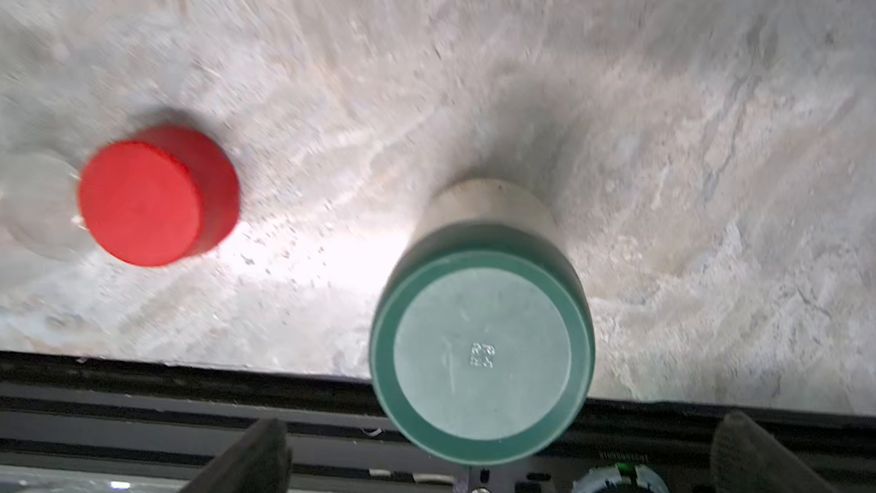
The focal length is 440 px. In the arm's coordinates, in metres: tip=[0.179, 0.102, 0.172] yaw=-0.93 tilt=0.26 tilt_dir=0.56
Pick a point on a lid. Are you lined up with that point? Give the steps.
Lid: at (481, 351)
Where the gripper would land: (490, 313)
Error right in the image ≈ -0.002 m
Error up in the image ≈ -0.013 m
Image right, in the arm's axes = (cos(yaw), sin(yaw)) = (cos(-0.93), sin(-0.93)) = (0.598, -0.802)
Image up, in the arm's axes = (-sin(yaw), cos(yaw)) = (0.802, 0.598)
Move = error right × image right + error up × image up = -0.002 × (0.598, -0.802) + (-0.013) × (0.802, 0.598) = (-0.012, -0.006) m
New position = tip + move = (0.179, 0.102) + (-0.012, -0.006) = (0.167, 0.096) m
Distance to move = √((-0.012)² + (-0.006)²) = 0.013 m
Lined up (within 0.02 m)? 0.013 < 0.02, so yes
